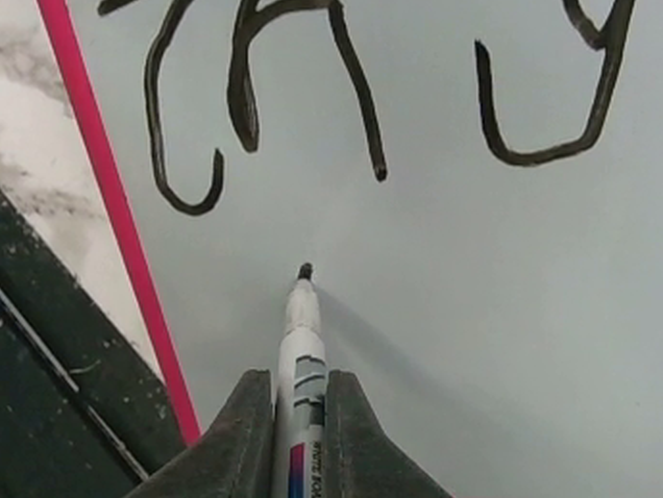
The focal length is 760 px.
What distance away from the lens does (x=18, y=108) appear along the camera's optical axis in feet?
1.093

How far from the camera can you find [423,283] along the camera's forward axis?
18.5cm

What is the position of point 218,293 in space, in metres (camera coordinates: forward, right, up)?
(0.199, -0.030, -0.012)

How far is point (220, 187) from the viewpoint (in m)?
0.181

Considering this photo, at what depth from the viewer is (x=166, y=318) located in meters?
0.207

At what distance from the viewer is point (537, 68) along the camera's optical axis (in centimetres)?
15.0

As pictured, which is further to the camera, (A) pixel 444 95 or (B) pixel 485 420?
(B) pixel 485 420

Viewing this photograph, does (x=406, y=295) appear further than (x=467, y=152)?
Yes

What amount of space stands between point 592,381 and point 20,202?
0.242m

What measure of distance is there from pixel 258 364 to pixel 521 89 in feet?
0.343

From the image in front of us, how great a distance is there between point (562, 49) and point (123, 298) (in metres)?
0.203

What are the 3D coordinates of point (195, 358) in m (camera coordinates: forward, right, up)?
(0.214, -0.039, -0.031)

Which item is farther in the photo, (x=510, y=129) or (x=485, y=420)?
(x=485, y=420)

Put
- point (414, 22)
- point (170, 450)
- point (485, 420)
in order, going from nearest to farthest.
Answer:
point (414, 22) → point (485, 420) → point (170, 450)

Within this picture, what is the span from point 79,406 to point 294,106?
0.599 feet

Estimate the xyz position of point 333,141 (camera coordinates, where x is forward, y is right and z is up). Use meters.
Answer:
(0.168, 0.000, 0.023)

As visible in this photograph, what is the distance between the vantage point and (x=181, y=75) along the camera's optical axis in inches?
6.56

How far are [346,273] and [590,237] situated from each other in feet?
0.191

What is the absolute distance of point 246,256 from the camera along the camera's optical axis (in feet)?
0.626

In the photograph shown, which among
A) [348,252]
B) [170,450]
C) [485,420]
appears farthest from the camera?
[170,450]

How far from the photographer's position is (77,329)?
30.5 centimetres

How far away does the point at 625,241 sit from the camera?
16.8cm

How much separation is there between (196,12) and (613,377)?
13.2 centimetres
